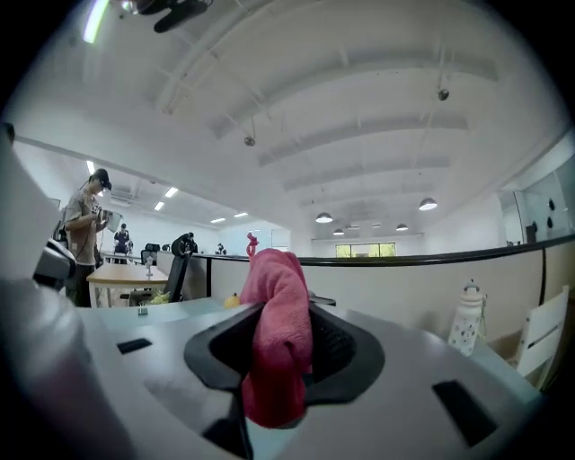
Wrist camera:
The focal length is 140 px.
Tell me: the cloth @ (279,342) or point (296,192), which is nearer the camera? cloth @ (279,342)
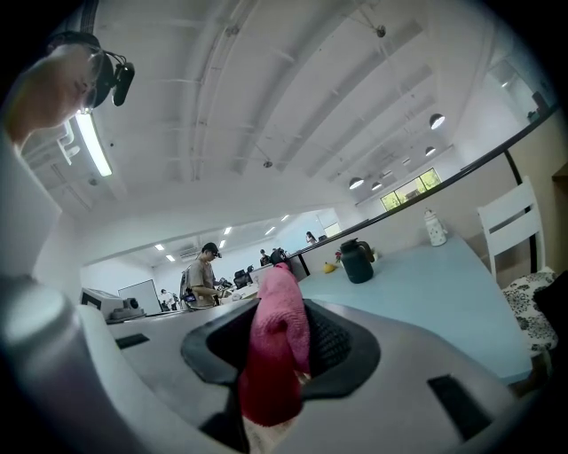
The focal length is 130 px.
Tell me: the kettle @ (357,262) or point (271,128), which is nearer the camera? kettle @ (357,262)
